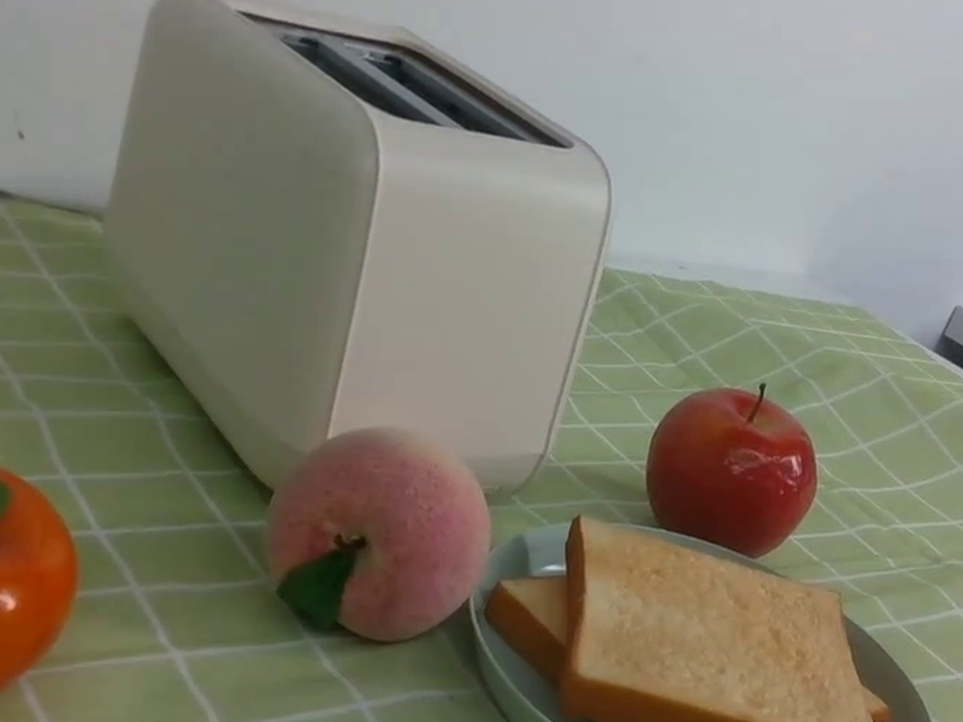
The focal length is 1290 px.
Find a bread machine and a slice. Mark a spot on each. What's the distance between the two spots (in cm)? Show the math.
Bread machine: pixel (357, 209), depth ≈ 44.3 cm
Slice: pixel (712, 665), depth ≈ 44.0 cm
Difference in the image plane ≈ 19.9 cm
Depth difference = 44.3 − 44.0 = 0.3 cm
Straight-line distance = √(difference in the image plane² + depth difference²) = √(19.9² + 0.3²) = 19.9 cm
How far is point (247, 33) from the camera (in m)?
0.509
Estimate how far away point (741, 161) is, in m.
1.067
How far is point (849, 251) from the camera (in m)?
1.211
